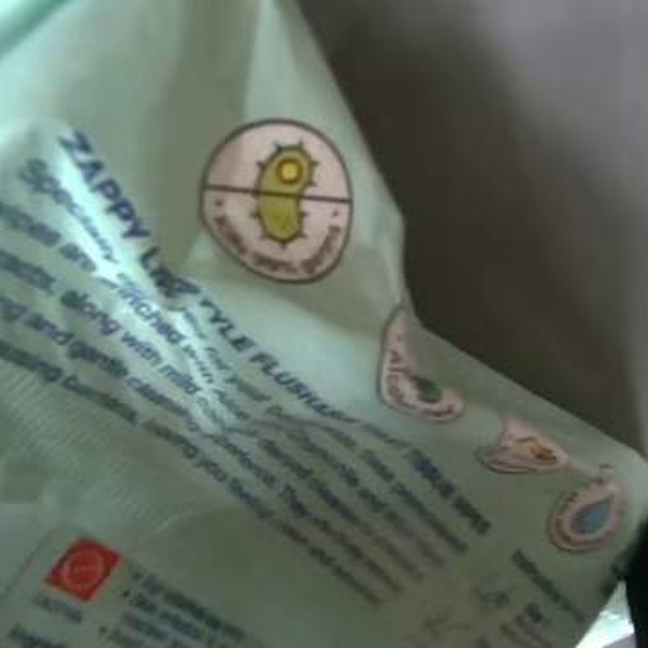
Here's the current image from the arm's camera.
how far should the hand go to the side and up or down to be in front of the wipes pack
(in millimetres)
Shift 27 mm left and 24 mm up.

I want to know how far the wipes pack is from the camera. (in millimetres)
I'd estimate 79 mm.

